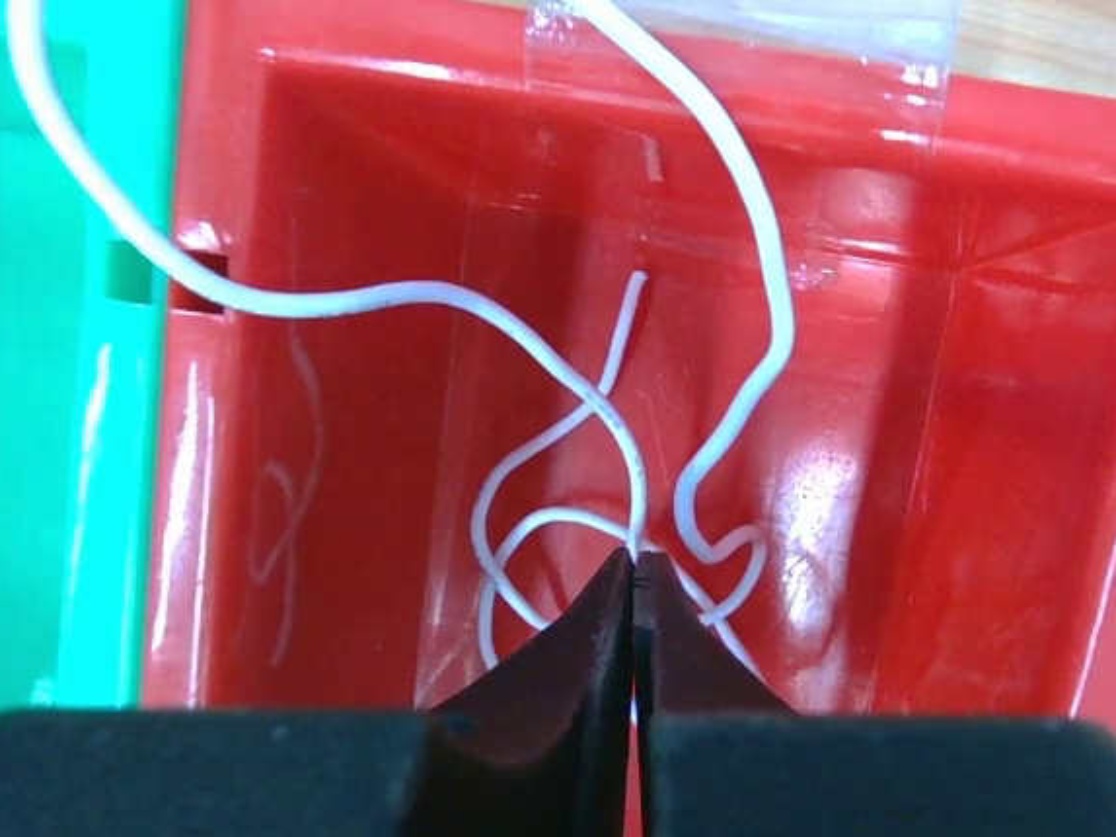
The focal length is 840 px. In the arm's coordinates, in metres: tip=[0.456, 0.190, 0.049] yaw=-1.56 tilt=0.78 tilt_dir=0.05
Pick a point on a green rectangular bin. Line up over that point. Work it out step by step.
Green rectangular bin: pixel (8, 310)
Going straight down, the gripper lands at: (652, 544)
Gap right in the image: about -0.135 m
Gap up in the image: about 0.050 m
Image right, in the arm's axes = (cos(yaw), sin(yaw)) = (cos(-1.56), sin(-1.56)) = (0.011, -1.000)
Image up, in the arm's axes = (-sin(yaw), cos(yaw)) = (1.000, 0.011)
Move = gap right * image right + gap up * image up = -0.135 * (0.011, -1.000) + 0.050 * (1.000, 0.011) = (0.049, 0.136) m
Goal = tip + move = (0.456, 0.190) + (0.049, 0.136) = (0.505, 0.326) m
Distance to move = sqrt(0.049^2 + 0.136^2) = 0.145 m
Lined up before moving (within 0.02 m)? 0.145 >= 0.02, so no
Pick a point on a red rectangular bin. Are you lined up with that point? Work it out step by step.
Red rectangular bin: pixel (959, 462)
Going straight down, the gripper lands at: (652, 544)
Gap right in the image: about 0.057 m
Gap up in the image: about 0.019 m
Image right, in the arm's axes = (cos(yaw), sin(yaw)) = (cos(-1.56), sin(-1.56)) = (0.011, -1.000)
Image up, in the arm's axes = (-sin(yaw), cos(yaw)) = (1.000, 0.011)
Move = gap right * image right + gap up * image up = 0.057 * (0.011, -1.000) + 0.019 * (1.000, 0.011) = (0.020, -0.057) m
Goal = tip + move = (0.456, 0.190) + (0.020, -0.057) = (0.476, 0.133) m
Distance to move = sqrt(0.020^2 + (-0.057)^2) = 0.060 m
Lined up (within 0.02 m)? 0.060 >= 0.02, so no
